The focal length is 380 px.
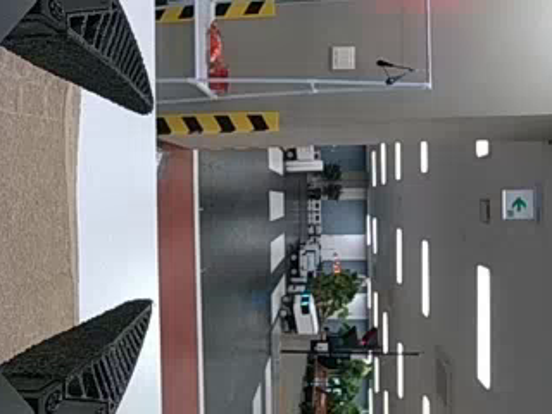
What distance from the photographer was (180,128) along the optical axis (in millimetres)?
2201

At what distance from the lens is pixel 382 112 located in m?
1.982

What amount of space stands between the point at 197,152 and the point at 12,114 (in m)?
2.950

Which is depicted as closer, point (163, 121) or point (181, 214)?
point (163, 121)

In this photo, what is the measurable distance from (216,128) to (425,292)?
17.069ft

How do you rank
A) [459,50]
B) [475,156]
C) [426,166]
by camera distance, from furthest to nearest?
[426,166] → [475,156] → [459,50]

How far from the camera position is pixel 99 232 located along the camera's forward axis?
463mm

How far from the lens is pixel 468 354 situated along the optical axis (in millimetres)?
4307

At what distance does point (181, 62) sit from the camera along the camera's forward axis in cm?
213.9

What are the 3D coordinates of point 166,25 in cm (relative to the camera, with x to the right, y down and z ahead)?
(-62.1, -104.1, 216.1)

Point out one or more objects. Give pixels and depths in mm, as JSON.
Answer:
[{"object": "towel", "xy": [33, 207], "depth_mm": 364}]

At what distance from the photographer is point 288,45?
2.062 meters

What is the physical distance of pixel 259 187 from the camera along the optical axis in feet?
19.719

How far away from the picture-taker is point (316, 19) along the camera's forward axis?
80.30 inches

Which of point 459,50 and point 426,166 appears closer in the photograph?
point 459,50

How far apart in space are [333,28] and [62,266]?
6.574 feet

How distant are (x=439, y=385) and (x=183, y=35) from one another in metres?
5.668

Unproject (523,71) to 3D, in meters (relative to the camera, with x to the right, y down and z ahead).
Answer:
(1.300, -0.712, 1.860)
